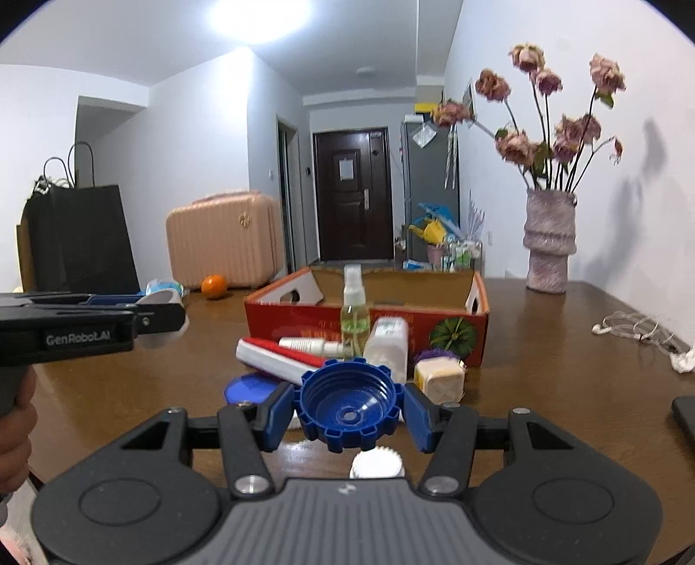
### For my depth test, please say which of the black bag near (83, 244) and the point at (182, 60) is the farther object.
point at (182, 60)

### If I'm looking through this camera, how far away is the white bottle near (387, 348), in metres? Number only.
0.31

### How much distance separates the camera from the large blue ribbed cap near (349, 402), in metres? Number only.
0.14

### I'm trying to tell which is farther from the camera, the point at (238, 116) or the cream block near (439, 378).
point at (238, 116)

### Is the green spray bottle near (355, 313) further away from the camera than the point at (209, 156)?
No.

